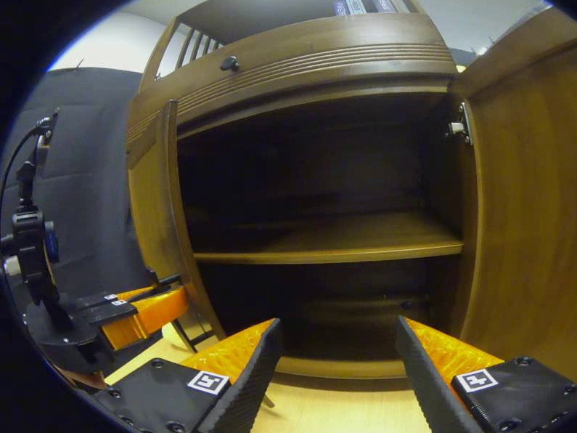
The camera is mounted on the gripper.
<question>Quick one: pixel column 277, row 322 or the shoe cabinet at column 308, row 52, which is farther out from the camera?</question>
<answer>shoe cabinet at column 308, row 52</answer>
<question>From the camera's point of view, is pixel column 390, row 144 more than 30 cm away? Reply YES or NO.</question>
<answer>YES</answer>
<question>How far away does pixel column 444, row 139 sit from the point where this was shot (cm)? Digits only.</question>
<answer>25.3</answer>
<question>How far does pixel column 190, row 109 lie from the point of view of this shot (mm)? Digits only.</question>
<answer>288</answer>
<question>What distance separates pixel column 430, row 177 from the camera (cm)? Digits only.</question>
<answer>36.4</answer>
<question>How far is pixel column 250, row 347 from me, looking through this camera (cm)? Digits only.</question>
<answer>10.9</answer>
